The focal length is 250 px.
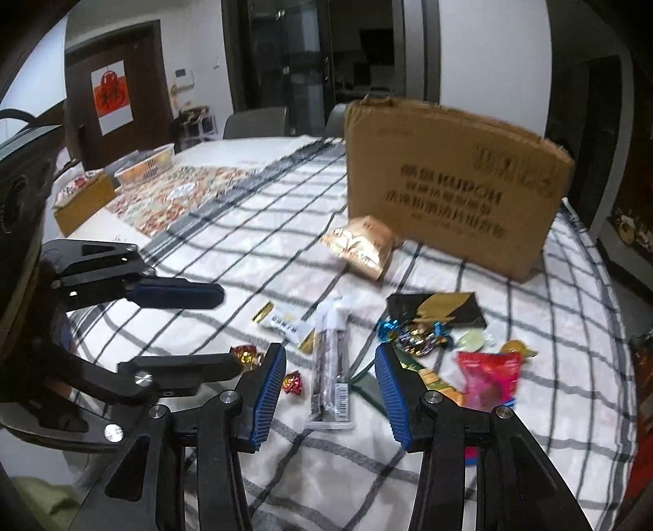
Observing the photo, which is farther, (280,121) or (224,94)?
(224,94)

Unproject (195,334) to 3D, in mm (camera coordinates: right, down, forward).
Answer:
(-126, 50, 208)

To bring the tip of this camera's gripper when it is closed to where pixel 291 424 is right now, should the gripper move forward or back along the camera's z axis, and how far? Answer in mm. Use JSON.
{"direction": "forward", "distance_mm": 22}

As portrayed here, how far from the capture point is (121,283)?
0.104 metres

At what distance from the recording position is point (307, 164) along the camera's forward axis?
512 millimetres

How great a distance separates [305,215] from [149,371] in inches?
11.78

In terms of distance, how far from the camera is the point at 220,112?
1.665m

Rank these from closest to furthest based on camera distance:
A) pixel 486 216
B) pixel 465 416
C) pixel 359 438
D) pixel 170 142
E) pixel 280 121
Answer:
pixel 465 416, pixel 359 438, pixel 486 216, pixel 280 121, pixel 170 142

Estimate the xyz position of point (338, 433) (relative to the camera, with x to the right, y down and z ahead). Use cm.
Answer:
(0.5, 10.1, 14.6)

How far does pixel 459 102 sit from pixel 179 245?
1383 millimetres

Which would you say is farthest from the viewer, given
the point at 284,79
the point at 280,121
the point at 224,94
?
the point at 224,94

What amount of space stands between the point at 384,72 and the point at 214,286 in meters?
3.944

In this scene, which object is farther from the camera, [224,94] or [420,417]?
[224,94]

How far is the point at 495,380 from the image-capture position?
132 mm

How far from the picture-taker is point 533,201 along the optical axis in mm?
165

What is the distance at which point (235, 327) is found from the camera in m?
0.213

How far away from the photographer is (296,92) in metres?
1.418

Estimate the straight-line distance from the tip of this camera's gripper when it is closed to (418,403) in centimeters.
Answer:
6.1

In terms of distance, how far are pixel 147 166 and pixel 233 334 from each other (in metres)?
0.825

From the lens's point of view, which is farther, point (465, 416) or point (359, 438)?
point (359, 438)

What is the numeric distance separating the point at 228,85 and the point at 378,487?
7.617ft

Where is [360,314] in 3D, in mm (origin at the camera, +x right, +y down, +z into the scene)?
(26, 29, 218)

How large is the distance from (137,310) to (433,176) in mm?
355

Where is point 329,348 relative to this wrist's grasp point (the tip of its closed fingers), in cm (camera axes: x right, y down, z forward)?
(-0.1, 1.2, 5.0)

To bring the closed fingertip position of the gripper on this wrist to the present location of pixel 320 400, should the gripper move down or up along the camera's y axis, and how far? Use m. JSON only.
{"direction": "down", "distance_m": 0.042}

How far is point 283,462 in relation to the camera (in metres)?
0.131

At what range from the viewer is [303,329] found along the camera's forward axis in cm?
20.3
